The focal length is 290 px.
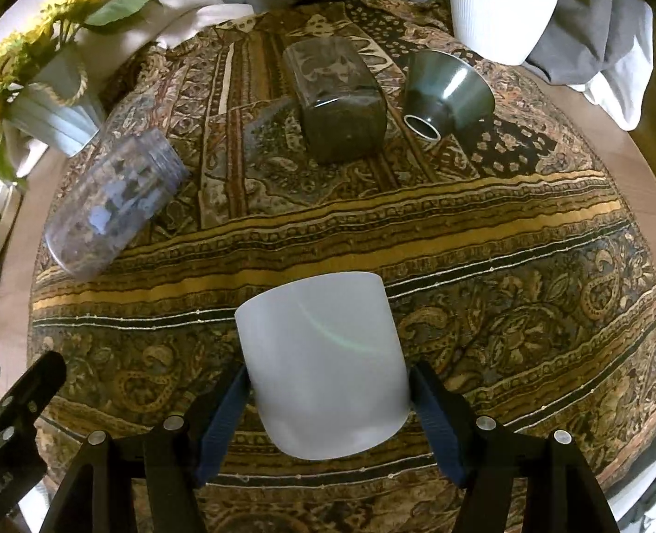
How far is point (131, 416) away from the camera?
0.145 meters

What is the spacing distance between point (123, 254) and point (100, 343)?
76 millimetres

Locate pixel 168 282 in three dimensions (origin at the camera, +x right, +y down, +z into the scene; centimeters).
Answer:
(-11.2, 0.9, 17.8)

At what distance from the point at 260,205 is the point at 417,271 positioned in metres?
0.113

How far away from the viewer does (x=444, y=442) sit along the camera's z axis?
6.9cm

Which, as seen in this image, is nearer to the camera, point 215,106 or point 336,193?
point 336,193

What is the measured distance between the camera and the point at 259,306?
9.8 centimetres

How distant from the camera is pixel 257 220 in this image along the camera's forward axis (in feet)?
0.615

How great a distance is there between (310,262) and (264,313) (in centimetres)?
7.8

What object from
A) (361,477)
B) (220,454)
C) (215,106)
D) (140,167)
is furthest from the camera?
(215,106)

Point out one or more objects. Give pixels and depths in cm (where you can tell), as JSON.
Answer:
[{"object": "dark square jar", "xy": [338, 97], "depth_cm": 14.4}, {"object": "dark green funnel-shaped cup", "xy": [444, 94], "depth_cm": 16.2}, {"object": "plain white cup", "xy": [324, 367], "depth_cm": 8.9}, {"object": "white plant pot", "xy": [496, 9]}, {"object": "patterned cloth", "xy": [486, 261], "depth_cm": 16.0}]

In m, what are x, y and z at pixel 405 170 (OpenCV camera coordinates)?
(0.055, -0.069, 0.191)

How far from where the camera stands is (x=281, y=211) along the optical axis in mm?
188

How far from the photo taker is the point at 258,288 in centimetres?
16.9

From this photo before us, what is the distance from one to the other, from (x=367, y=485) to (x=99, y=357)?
0.214 m

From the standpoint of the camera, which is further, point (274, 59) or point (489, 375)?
point (274, 59)

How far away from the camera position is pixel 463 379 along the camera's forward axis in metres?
0.136

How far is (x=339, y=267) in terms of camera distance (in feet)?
0.552
